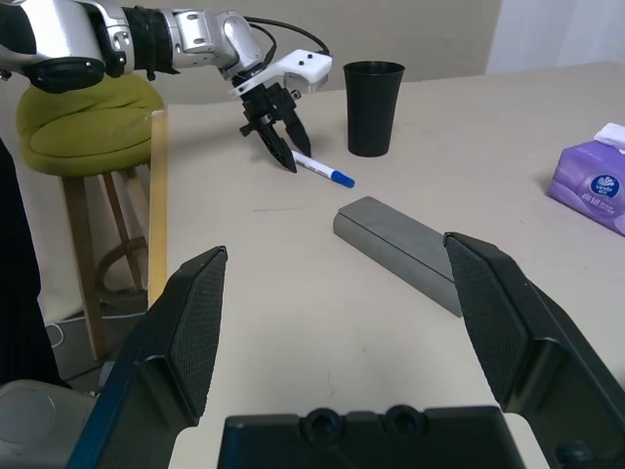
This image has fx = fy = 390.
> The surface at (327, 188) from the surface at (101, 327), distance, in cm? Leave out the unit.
104.6
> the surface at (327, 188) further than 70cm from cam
No
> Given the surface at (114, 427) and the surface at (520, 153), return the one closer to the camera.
surface at (114, 427)
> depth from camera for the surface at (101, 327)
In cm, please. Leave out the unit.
120.3
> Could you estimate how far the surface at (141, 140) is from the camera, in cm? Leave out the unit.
85.3
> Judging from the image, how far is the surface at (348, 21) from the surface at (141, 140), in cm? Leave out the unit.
67.7
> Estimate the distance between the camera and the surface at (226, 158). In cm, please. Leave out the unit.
57.2
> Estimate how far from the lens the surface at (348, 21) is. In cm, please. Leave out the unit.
109.8
